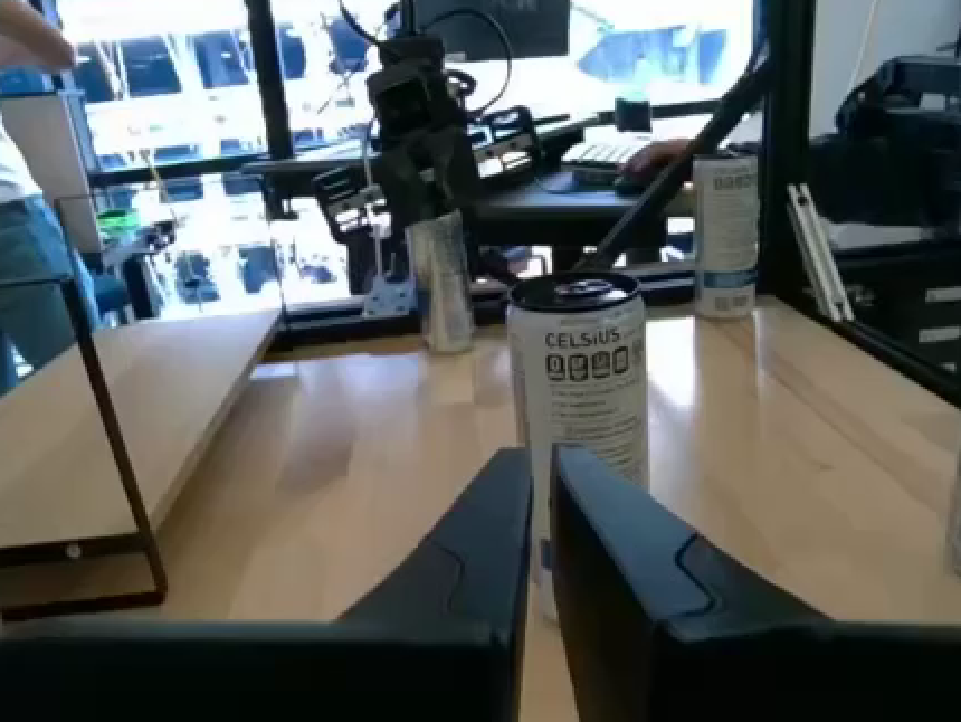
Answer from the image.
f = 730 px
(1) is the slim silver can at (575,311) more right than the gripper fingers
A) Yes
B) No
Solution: A)
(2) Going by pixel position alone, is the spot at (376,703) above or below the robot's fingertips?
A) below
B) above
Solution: A)
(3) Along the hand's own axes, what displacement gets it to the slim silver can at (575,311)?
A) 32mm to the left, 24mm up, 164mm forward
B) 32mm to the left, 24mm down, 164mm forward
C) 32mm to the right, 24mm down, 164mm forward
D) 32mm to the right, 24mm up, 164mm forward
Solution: C)
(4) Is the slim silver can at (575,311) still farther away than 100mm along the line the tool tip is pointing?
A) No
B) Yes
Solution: B)
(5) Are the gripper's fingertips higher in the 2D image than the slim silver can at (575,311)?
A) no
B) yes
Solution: A)
